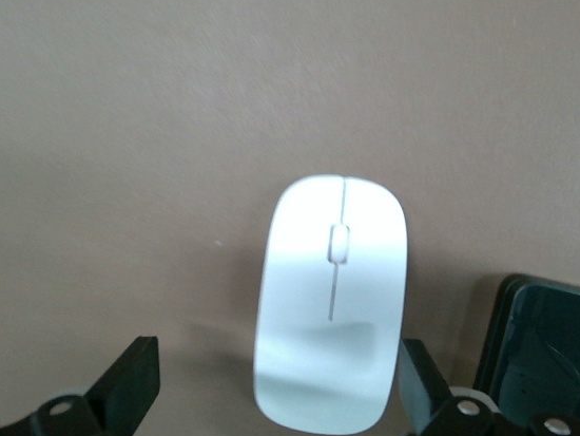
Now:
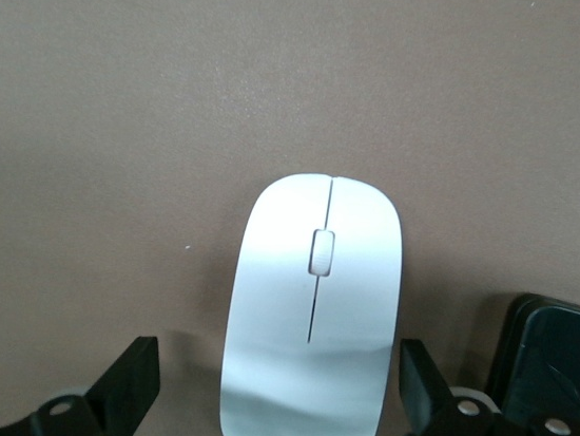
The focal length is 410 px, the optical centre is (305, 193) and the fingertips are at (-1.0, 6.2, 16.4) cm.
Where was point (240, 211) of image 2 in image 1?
[265, 210]
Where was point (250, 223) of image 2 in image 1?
[275, 220]
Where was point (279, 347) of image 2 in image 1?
[304, 328]
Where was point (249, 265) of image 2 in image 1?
[277, 257]
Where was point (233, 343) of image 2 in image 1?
[265, 326]
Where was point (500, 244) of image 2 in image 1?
[490, 232]
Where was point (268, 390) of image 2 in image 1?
[293, 370]
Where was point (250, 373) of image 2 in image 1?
[278, 354]
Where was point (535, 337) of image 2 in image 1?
[522, 311]
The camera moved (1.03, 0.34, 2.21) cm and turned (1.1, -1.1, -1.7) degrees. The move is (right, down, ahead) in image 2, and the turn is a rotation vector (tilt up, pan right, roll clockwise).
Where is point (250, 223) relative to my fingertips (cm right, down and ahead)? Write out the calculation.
In image 1: (275, 220)
Lens distortion: small
Corrected for the turn = (275, 220) rotated by (-1.1, 1.1, 1.7) degrees = (282, 227)
Shift in x = 282 - 250 = 32 px
Pixels from centre = 282 - 305 = -23 px
Depth = (focal length · move right - pixels from centre · move ahead) / shift = (410 · 1.03 - (-23) · 2.21) / 32 = (422.3 - (-50.83)) / 32 = 473.13 / 32 = 14.8 cm
Right of the camera = (x - centre x) · depth / focal length = (250 - 305) · 14.8 / 410 = -2.0 cm
Down from the camera = (y - centre y) · depth / focal length = (223 - 193) · 14.8 / 410 = 1.1 cm
From the fingertips = (right, down, depth) - fingertips = (-2.0, 1.1, 14.8) - (-1.0, 6.2, 16.4) = (-1.0, -5.1, -1.6) cm
Between the fingers? no
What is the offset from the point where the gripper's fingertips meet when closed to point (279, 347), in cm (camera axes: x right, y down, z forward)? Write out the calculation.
In image 1: (304, 328)
Lens distortion: small
Corrected for the turn = (304, 328) rotated by (-1.1, 1.1, 1.7) degrees = (308, 337)
Shift in x = 308 - 279 = 29 px
Pixels from centre = 308 - 305 = 3 px
Depth = (focal length · move right - pixels from centre · move ahead) / shift = (410 · 1.03 - 3 · 2.21) / 29 = (422.3 - 6.63) / 29 = 415.67 / 29 = 14.3 cm
Right of the camera = (x - centre x) · depth / focal length = (279 - 305) · 14.3 / 410 = -0.9 cm
Down from the camera = (y - centre y) · depth / focal length = (347 - 193) · 14.3 / 410 = 5.4 cm
From the fingertips = (right, down, depth) - fingertips = (-0.9, 5.4, 14.3) - (-1.0, 6.2, 16.4) = (0.1, -0.8, -2.1) cm
Between the fingers? yes
